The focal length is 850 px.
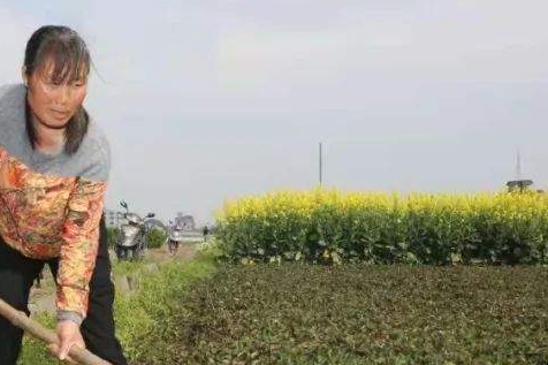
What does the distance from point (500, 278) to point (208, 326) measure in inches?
221

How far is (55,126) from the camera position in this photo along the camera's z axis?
311cm

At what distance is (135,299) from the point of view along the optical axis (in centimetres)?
802

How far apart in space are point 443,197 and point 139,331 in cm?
1048

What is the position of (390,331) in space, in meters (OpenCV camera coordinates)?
(0.79, 1.02, 5.89)

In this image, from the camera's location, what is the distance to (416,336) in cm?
570

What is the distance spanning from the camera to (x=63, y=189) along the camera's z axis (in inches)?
126

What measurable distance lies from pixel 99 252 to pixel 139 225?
43.2 feet

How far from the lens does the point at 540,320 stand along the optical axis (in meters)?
6.66

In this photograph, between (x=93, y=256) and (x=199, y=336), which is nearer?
(x=93, y=256)

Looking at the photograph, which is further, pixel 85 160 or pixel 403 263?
pixel 403 263

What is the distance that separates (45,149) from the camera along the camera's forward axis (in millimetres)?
3183

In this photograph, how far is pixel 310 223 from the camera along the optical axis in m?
15.8

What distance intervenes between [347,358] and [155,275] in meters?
6.05

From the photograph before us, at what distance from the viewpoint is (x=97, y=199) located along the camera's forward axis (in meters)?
3.25

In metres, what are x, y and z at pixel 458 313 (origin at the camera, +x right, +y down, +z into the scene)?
(1.49, 1.08, 7.09)

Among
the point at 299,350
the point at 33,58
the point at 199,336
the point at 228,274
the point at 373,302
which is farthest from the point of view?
the point at 228,274

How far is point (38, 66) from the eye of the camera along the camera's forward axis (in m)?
2.98

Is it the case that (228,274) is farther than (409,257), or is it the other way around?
(409,257)

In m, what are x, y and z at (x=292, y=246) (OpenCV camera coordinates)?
(0.34, 1.20, 15.87)

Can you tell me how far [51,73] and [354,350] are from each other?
2.93m

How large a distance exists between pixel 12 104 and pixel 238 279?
316 inches

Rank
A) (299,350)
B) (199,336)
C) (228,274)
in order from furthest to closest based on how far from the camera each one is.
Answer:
1. (228,274)
2. (199,336)
3. (299,350)
